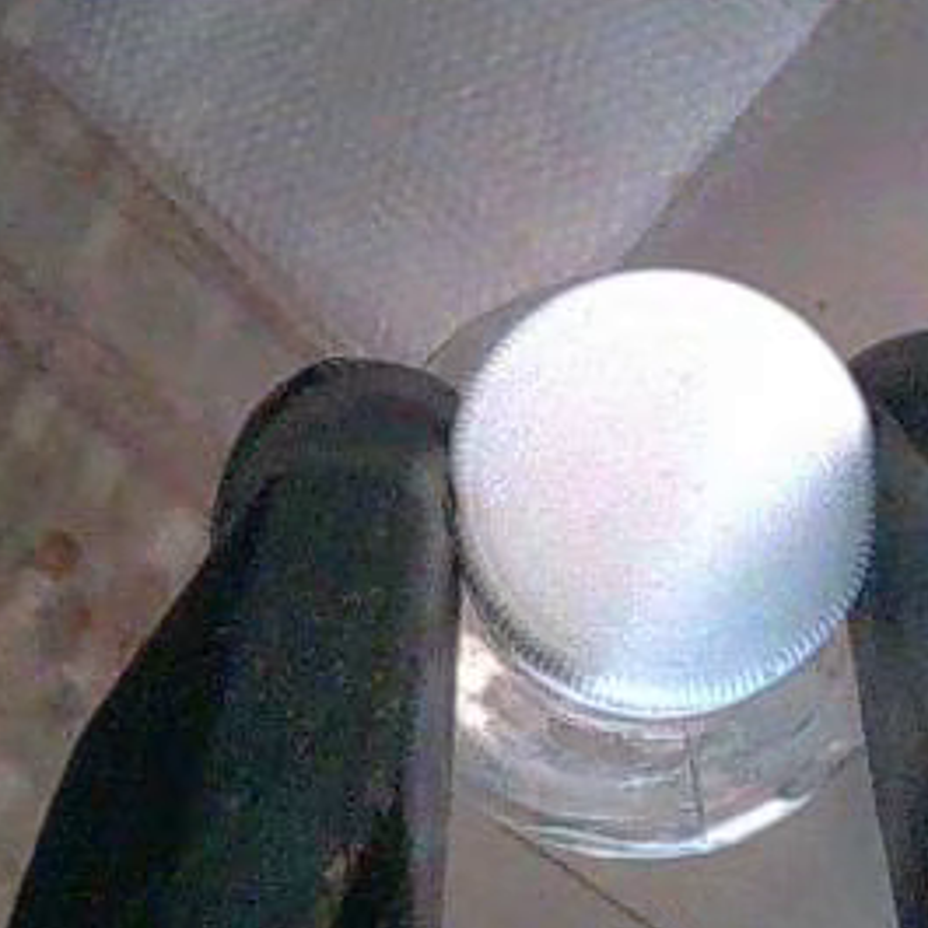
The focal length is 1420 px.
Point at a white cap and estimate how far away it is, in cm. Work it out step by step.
Position in the image: (660, 435)
Edges: (661, 271), (661, 716)
Size in the image = 716 − 271 = 445 px
True size ≈ 2.7 cm
Distance from the camera = focal length × true size / size in the image = 1420 × 2.7 / 445 = 8.6 cm
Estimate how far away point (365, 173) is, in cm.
68.8
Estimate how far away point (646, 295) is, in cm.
8.8
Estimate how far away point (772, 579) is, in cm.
8.5
